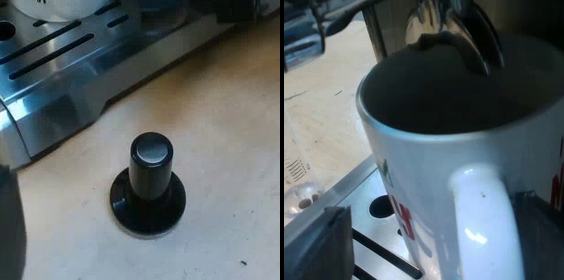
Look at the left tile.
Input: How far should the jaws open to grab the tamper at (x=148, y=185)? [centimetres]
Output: My estimate is 4.6 cm.
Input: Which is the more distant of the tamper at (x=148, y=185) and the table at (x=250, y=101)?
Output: The table sits farther back.
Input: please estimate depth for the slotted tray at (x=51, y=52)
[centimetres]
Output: Approximately 36.6 cm.
